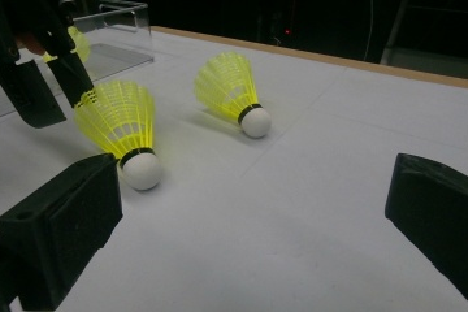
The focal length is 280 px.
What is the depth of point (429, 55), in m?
1.322
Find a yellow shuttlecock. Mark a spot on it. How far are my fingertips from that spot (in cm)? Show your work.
Where the fingertips would meet: pixel (251, 172), depth: about 11.2 cm
Yellow shuttlecock: pixel (225, 91), depth: about 25.6 cm
Forward = object depth - fingertip depth = 25.6 - 11.2 = 14.4 cm
Right of the fingertips: about -1.2 cm
Down from the fingertips: about -6.5 cm
Total distance = sqrt(forward^2 + right^2 + down^2) = sqrt(14.4^2 + (-1.2)^2 + (-6.5)^2) = 15.8 cm
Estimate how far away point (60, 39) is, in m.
0.208
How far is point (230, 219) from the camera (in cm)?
18.3
